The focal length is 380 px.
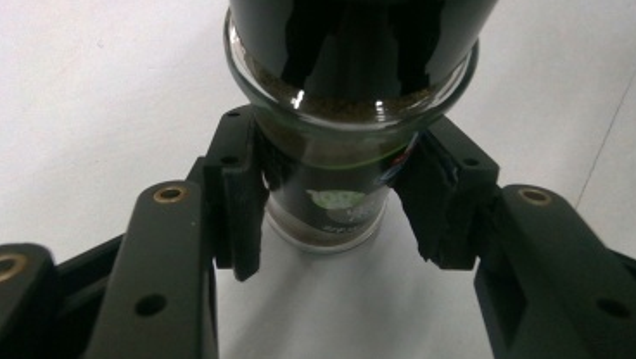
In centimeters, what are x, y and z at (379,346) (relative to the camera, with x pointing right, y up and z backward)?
(1.8, -5.0, -11.3)

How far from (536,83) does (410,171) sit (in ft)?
0.36

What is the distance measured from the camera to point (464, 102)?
0.15 metres

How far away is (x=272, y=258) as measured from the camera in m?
0.12

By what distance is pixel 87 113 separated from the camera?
0.475 ft

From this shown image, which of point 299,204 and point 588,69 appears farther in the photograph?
point 588,69

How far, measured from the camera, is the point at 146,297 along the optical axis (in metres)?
0.04

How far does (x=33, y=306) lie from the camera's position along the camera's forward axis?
0.04m

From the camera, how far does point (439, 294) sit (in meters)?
0.12

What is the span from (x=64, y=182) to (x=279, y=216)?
0.287ft

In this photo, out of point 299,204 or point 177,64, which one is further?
point 177,64

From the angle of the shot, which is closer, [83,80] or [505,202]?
[505,202]

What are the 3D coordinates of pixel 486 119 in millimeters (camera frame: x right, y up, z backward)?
(67, 24, -150)

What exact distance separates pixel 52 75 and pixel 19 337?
151mm

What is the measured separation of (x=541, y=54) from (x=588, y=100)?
0.03 metres

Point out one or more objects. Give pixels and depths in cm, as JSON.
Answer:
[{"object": "jar", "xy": [348, 128], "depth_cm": 5.2}]

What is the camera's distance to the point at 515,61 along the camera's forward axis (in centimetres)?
16.4

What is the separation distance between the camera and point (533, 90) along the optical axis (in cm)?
15.8
